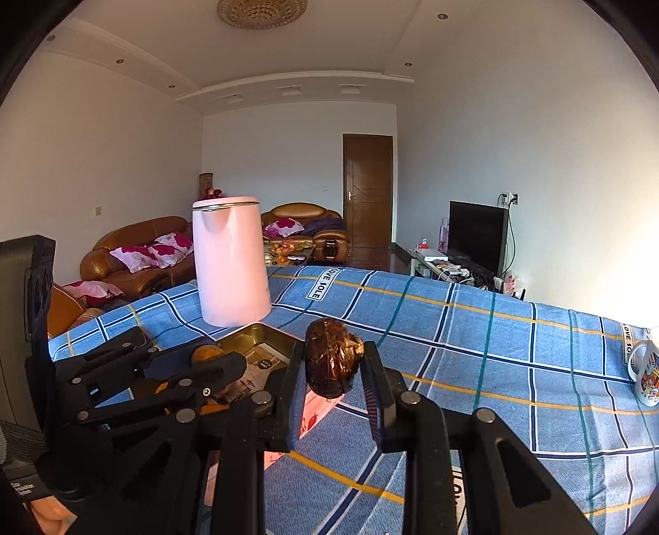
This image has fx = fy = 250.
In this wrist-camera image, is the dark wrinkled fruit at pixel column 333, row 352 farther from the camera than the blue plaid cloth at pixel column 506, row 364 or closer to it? closer
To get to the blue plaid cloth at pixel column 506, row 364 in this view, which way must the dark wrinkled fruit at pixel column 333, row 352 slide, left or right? right
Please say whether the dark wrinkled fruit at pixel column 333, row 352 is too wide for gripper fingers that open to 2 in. no
